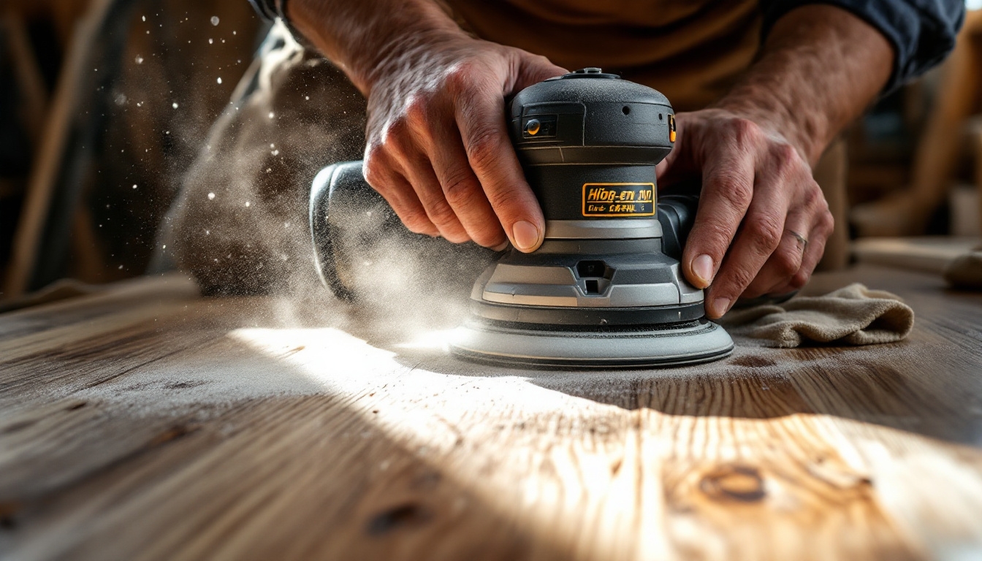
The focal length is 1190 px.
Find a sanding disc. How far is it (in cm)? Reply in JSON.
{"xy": [591, 345], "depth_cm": 53.3}
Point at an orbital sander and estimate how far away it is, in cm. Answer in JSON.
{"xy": [579, 253], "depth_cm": 54.2}
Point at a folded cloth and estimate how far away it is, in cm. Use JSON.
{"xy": [826, 318], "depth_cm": 60.4}
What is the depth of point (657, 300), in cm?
53.7
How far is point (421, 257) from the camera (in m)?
0.652
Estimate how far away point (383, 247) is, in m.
0.653
